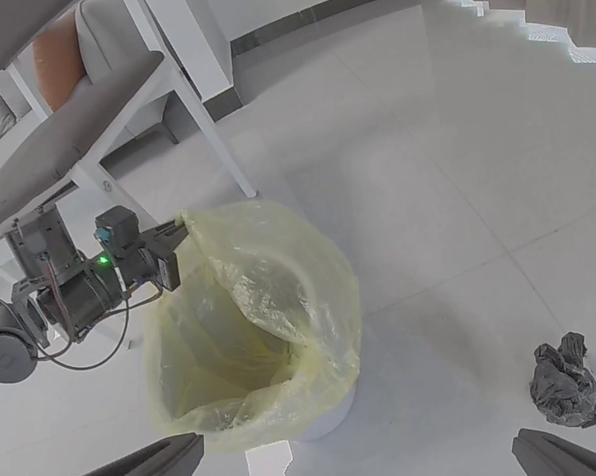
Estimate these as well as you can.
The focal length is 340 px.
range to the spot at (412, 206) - 68 centimetres
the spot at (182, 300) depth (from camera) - 43 centimetres
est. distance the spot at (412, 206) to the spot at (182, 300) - 48 centimetres
